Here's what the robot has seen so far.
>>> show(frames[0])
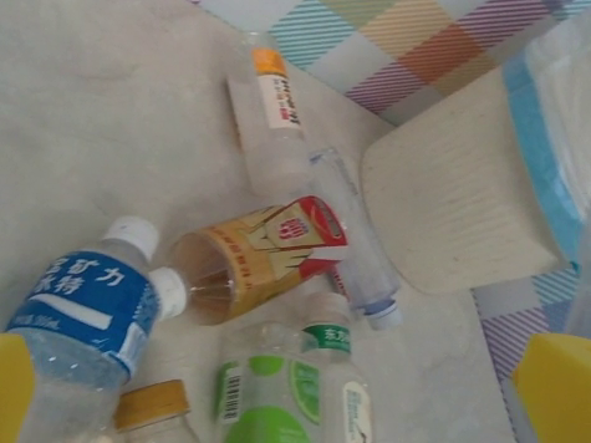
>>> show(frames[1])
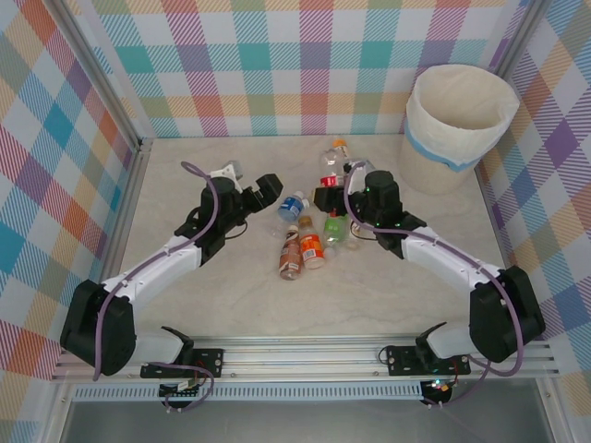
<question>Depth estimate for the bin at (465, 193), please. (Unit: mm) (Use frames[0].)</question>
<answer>499mm.</answer>
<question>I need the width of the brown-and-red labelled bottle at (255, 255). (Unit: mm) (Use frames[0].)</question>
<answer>60mm.</answer>
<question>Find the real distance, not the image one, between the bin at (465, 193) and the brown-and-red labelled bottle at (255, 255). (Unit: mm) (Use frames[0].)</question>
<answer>277mm.</answer>
